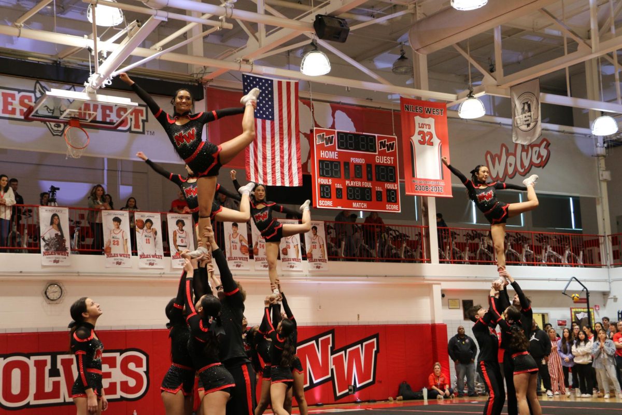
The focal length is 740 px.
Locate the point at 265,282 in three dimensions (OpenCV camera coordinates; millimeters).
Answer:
(-1165, 1924, 18969)

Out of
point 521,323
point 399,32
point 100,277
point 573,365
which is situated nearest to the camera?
point 521,323

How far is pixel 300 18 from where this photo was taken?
1942cm

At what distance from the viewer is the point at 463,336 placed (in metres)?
20.8

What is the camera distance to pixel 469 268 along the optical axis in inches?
885

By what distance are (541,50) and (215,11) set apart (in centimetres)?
1678

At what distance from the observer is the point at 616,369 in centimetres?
1912

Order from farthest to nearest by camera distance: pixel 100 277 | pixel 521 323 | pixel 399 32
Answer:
1. pixel 399 32
2. pixel 100 277
3. pixel 521 323

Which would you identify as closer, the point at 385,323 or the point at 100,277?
the point at 100,277

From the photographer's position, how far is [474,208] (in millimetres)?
29500

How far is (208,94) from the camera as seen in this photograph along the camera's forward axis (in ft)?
62.9

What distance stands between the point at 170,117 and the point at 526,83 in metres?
13.4

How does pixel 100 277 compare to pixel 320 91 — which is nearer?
pixel 100 277

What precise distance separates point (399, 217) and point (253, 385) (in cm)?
2121

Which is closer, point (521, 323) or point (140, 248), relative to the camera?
point (521, 323)

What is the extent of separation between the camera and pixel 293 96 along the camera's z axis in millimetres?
18266

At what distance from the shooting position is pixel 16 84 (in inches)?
660

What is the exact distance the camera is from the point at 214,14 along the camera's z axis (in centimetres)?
1424

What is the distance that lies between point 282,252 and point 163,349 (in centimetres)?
394

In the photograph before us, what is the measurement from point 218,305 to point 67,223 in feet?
37.3

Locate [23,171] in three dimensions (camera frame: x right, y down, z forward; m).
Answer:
(-8.10, -1.01, 20.78)

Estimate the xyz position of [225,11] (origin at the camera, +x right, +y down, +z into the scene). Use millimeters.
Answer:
(-1660, -3819, 14375)

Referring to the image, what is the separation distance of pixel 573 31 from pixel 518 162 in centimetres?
495
